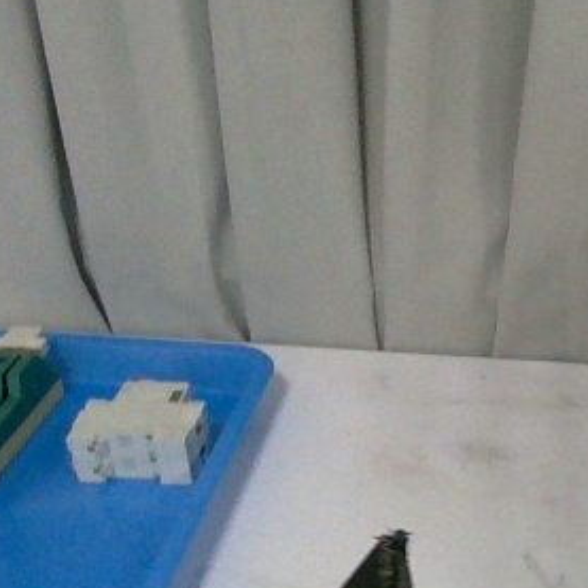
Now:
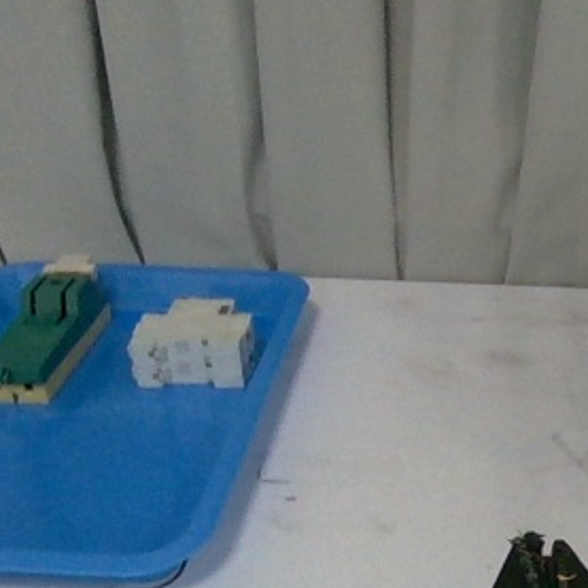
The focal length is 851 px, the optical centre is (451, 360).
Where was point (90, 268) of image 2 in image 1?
[40, 342]
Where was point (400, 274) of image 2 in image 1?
[379, 345]
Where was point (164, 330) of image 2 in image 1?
[107, 420]
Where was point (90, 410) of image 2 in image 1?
[23, 509]
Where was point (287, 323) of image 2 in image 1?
[247, 406]
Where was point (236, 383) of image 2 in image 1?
[183, 480]
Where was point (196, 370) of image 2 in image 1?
[141, 465]
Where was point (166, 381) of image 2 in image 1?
[109, 475]
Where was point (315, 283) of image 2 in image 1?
[285, 355]
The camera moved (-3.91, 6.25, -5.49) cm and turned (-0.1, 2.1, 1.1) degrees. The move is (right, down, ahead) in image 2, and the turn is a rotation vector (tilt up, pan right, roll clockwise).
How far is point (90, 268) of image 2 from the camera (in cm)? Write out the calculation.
Same point in image 1: (40, 342)
Lens distortion: small
With the camera's turn undone = (40, 342) rotated by (0.1, -2.1, -1.1) degrees = (1, 349)
Shift in x = 1 - 90 = -89 px
Pixels from centre = 1 - 451 = -450 px
Depth = (focal length * move right - pixels from centre * move ahead) / shift = (851 * (-3.91) - (-450) * (-5.49)) / (-89) = (-3327.41 - 2470.5) / (-89) = -5797.91 / (-89) = 65.1 cm
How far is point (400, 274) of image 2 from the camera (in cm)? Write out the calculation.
Same point in image 1: (379, 345)
Lens distortion: small
With the camera's turn undone = (379, 345) rotated by (0.1, -2.1, -1.1) degrees = (347, 345)
Shift in y = 345 - 274 = 71 px
Pixels from centre = 345 - 360 = -15 px
Depth = (focal length * move down - pixels from centre * move ahead) / shift = (851 * 6.25 - (-15) * (-5.49)) / 71 = (5318.75 - 82.35) / 71 = 5236.4 / 71 = 73.8 cm
